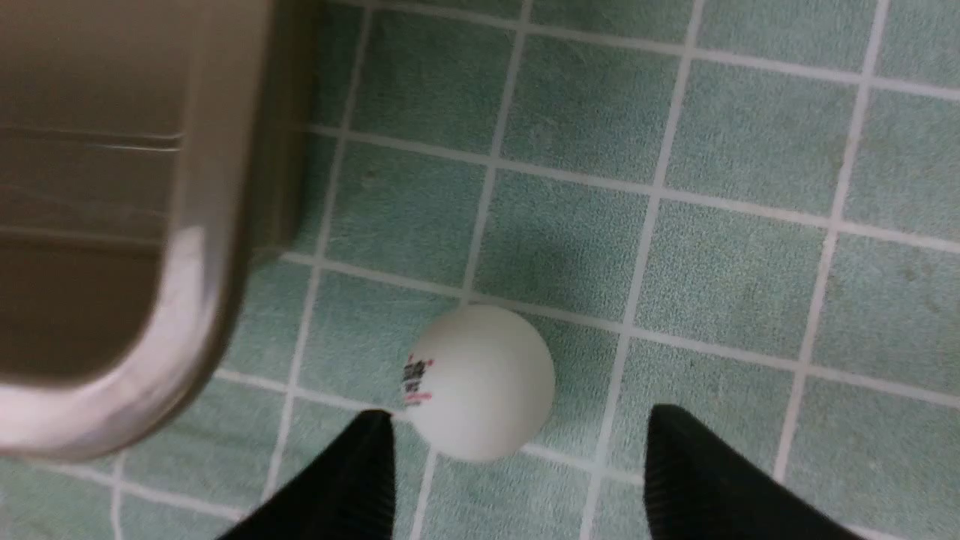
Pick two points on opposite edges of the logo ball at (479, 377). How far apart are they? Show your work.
Physical span ~ 4.0 cm
Edges: (467, 461), (490, 305)
Span in pixels = sqrt((490 - 467)**2 + (461 - 305)**2) = 158 px
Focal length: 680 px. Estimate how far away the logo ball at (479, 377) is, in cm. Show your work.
Distance from the camera = focal length * physical span / span in pixels = 680 * 4.0 / 158 = 17.2 cm
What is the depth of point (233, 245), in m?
0.126
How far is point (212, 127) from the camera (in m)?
0.127
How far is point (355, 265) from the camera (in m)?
0.214
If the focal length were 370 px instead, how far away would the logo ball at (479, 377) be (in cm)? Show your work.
Distance from the camera = focal length * physical span / span in pixels = 370 * 4.0 / 158 = 9.4 cm
